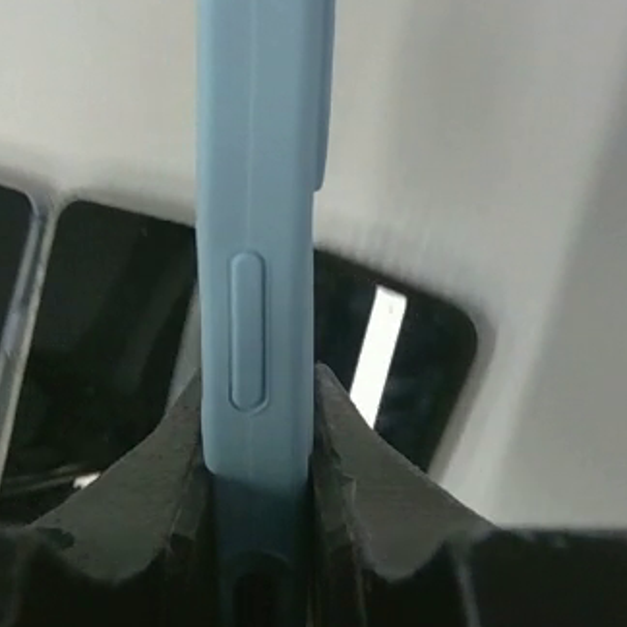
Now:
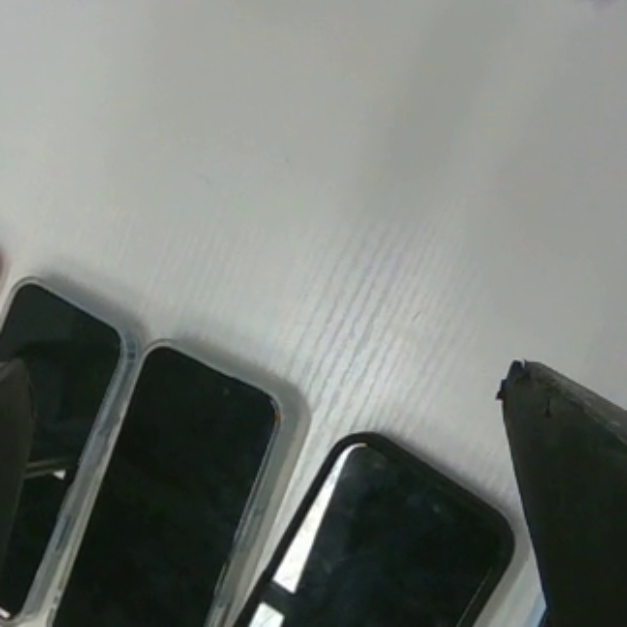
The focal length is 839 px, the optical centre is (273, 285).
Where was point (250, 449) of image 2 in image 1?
[178, 289]
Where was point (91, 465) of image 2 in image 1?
[13, 344]
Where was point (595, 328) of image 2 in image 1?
[540, 73]
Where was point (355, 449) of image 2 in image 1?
hidden
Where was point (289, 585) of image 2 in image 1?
hidden
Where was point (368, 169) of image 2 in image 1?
out of view
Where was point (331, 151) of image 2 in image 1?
out of view
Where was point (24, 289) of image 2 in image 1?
out of view
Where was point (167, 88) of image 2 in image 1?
out of view
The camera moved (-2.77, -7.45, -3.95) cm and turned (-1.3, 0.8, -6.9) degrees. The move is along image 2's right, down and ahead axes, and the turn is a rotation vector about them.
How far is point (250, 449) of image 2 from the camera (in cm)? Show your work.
Same point in image 1: (178, 289)
Lens distortion: small
Corrected for the turn = (178, 289) rotated by (1.3, -0.8, 6.9) degrees = (167, 258)
Disparity in y = 258 − 449 = -191 px
Pixels from centre = 258 − 285 = -27 px
Depth = (focal length × move down − pixels from centre × move ahead) ÷ disparity = (839 × (-7.45) − (-27) × (-3.95)) ÷ (-191) = (-6250.55 − 106.65) ÷ (-191) = -6357.2 ÷ (-191) = 33.3 cm
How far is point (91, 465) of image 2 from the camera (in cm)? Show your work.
Same point in image 1: (13, 344)
Lens distortion: small
Corrected for the turn = (13, 344) rotated by (1.3, -0.8, 6.9) degrees = (-4, 293)
Disparity in y = 293 − 465 = -172 px
Pixels from centre = 293 − 285 = 8 px
Depth = (focal length × move down − pixels from centre × move ahead) ÷ disparity = (839 × (-7.45) − 8 × (-3.95)) ÷ (-172) = (-6250.55 − (-31.6)) ÷ (-172) = -6218.95 ÷ (-172) = 36.2 cm
